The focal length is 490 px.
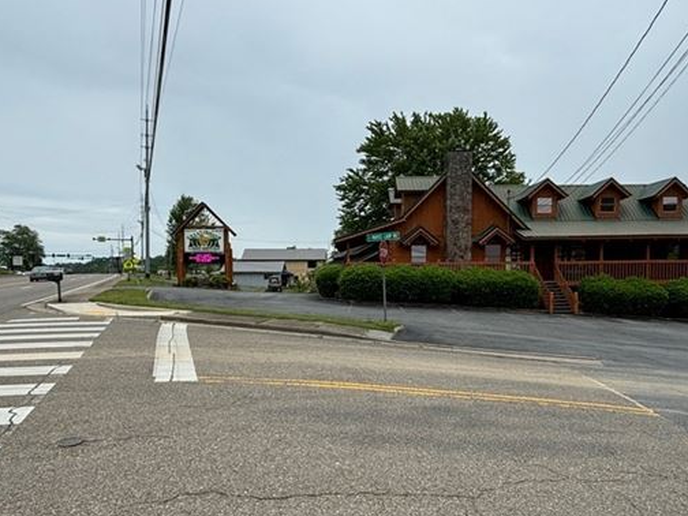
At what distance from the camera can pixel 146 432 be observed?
14.6ft

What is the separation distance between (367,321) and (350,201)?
33798 millimetres

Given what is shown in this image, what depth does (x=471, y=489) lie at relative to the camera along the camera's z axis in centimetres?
352

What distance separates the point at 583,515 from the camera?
3.20 metres

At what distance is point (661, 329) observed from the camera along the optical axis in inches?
717

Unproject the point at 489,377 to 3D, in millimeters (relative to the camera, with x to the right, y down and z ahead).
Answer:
(2376, 1988, 7822)

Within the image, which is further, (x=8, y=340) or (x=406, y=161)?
(x=406, y=161)

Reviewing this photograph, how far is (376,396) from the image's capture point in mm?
6056

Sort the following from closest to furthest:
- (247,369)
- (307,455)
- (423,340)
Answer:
(307,455)
(247,369)
(423,340)

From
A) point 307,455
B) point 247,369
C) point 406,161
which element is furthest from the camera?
point 406,161

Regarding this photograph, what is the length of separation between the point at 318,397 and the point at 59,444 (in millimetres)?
2779

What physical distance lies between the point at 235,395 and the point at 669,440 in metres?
4.79

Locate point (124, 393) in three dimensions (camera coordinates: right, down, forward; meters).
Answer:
(-2.61, 1.65, 5.72)

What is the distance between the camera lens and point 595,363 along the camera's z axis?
10.3 m

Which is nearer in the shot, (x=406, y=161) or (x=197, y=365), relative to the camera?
(x=197, y=365)

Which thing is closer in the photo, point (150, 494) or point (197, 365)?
point (150, 494)

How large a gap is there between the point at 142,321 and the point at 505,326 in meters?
11.3

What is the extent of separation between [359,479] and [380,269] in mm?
18581

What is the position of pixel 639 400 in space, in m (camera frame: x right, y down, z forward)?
(4.17, 2.05, 6.74)

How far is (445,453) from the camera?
4.24 metres

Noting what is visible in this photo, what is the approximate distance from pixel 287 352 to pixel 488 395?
12.8ft

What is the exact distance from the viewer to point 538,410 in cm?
582

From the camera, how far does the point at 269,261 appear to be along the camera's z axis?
76.2 metres
